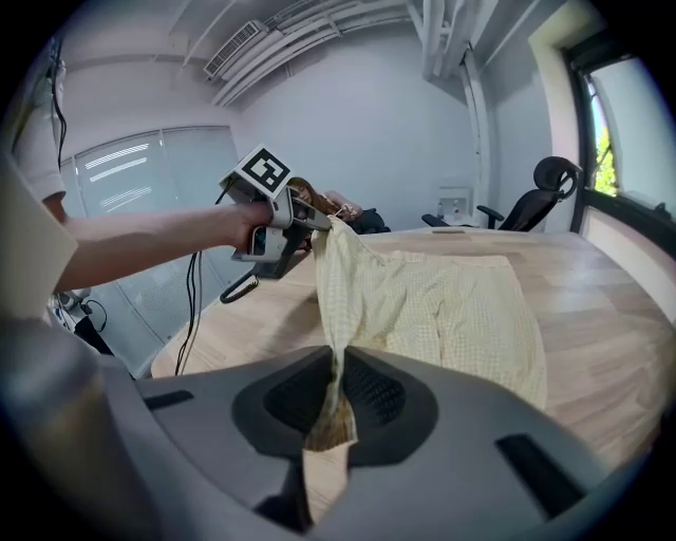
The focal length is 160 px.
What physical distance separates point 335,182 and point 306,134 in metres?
0.729

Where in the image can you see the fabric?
(348, 284)

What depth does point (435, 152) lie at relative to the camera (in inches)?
52.06

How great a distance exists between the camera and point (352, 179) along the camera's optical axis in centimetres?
178.5

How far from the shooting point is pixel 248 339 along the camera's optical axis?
0.267 meters

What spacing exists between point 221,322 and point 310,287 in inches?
9.36

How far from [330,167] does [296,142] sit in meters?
0.593

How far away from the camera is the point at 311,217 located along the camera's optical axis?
26.0 centimetres

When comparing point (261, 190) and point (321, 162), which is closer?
point (261, 190)

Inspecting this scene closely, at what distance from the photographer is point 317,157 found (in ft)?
5.787

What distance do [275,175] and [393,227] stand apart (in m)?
1.962

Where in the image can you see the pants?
[465, 308]

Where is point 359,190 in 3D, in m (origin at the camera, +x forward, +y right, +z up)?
(1.834, 0.256, 0.936)

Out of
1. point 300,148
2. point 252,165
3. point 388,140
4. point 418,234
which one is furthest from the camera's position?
point 300,148

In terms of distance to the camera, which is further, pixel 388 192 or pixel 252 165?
pixel 388 192

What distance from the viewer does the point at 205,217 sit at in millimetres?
167

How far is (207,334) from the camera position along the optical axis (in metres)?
0.295

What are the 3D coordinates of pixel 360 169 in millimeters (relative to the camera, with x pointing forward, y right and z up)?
(1696, 258, 1148)

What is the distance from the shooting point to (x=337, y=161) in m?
1.721
